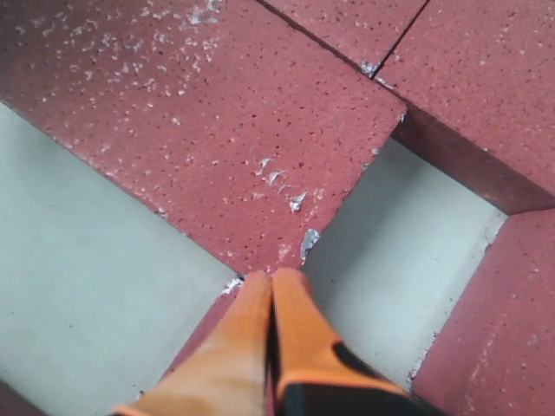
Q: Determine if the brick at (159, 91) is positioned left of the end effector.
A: yep
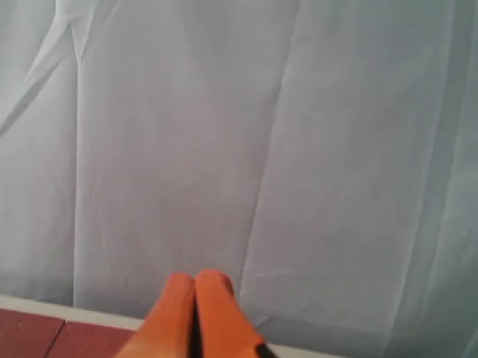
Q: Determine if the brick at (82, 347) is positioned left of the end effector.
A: yep
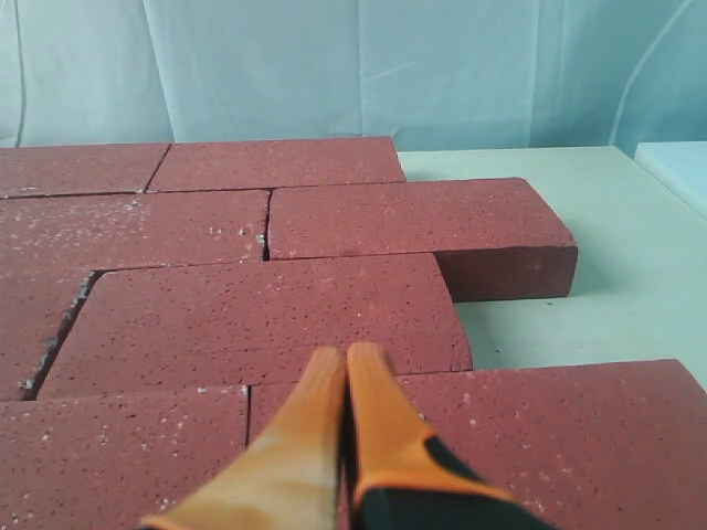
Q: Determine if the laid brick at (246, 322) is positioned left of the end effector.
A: yep
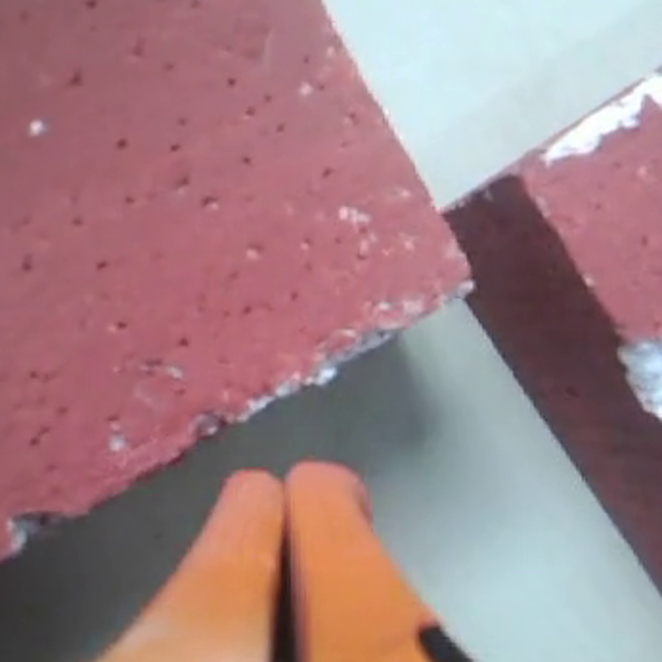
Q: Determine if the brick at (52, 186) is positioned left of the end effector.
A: yep
